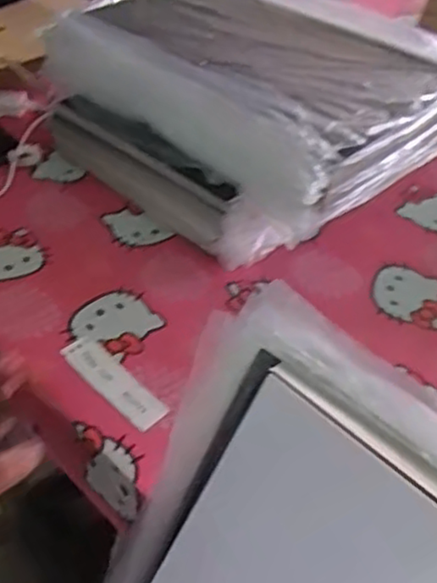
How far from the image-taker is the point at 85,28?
72.5 centimetres

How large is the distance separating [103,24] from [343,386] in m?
0.561

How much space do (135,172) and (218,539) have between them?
1.422 ft

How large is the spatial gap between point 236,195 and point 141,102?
16.8 cm

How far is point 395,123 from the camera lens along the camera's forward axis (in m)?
0.654

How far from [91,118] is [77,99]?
2.8 cm

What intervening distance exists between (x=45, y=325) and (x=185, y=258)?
167 millimetres

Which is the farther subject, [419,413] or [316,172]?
[316,172]

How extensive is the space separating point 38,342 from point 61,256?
0.108m

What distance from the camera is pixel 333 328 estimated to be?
1.372 feet

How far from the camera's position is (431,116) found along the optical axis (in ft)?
2.337

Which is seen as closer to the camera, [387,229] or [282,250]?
[282,250]

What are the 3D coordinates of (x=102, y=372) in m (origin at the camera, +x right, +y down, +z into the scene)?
(-0.099, 0.069, 0.569)

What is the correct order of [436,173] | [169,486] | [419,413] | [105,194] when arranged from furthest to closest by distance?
[436,173]
[105,194]
[169,486]
[419,413]

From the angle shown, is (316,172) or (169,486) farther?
(316,172)

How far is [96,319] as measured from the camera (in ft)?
2.008

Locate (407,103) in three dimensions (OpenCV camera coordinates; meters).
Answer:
(0.185, -0.186, 0.687)

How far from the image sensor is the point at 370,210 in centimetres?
79.1

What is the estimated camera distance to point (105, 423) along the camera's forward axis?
1.746 ft

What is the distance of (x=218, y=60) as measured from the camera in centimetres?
73.2

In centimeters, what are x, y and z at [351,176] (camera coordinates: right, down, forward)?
(12.2, -10.8, 64.4)

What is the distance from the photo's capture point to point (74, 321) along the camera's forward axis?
0.606 meters

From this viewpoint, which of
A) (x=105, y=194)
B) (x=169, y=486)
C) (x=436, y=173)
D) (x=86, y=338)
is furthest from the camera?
(x=436, y=173)
